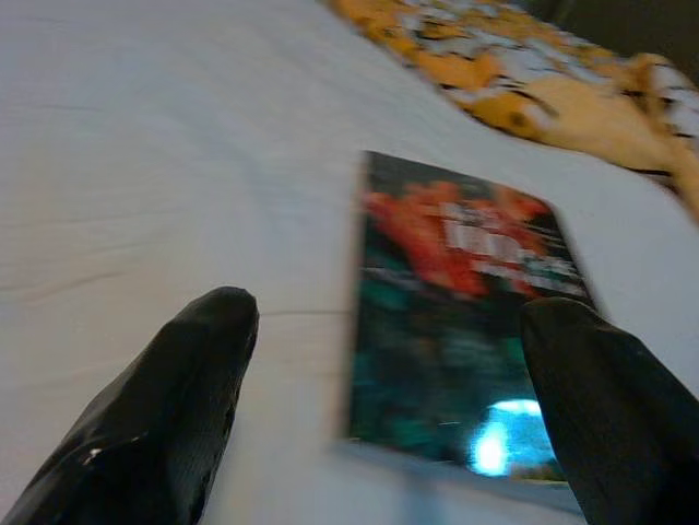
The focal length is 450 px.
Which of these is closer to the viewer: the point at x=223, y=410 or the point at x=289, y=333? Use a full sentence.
For the point at x=223, y=410 versus the point at x=289, y=333, closer to the camera is the point at x=223, y=410.
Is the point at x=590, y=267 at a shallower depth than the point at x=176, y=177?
No
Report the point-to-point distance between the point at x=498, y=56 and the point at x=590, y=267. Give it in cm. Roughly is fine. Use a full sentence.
In the real scene, the point at x=498, y=56 and the point at x=590, y=267 are separated by 38 centimeters, point to point.
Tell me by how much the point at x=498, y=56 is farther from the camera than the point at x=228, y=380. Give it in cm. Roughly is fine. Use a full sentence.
Depth-wise, the point at x=498, y=56 exceeds the point at x=228, y=380 by 50 centimeters.
